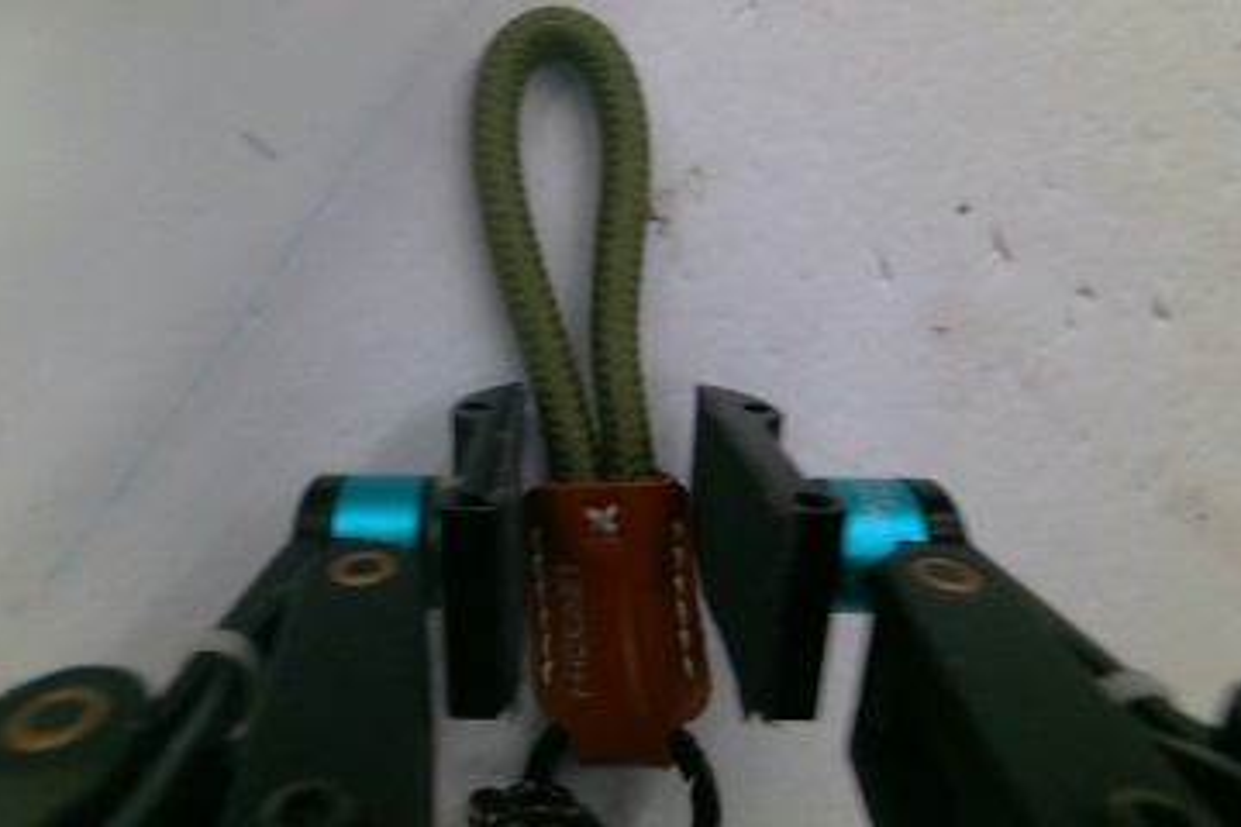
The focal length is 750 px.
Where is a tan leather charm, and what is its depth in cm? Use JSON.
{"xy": [622, 673], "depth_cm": 9.7}
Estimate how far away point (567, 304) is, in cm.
11.1
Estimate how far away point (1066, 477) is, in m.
0.122
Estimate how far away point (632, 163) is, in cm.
10.7
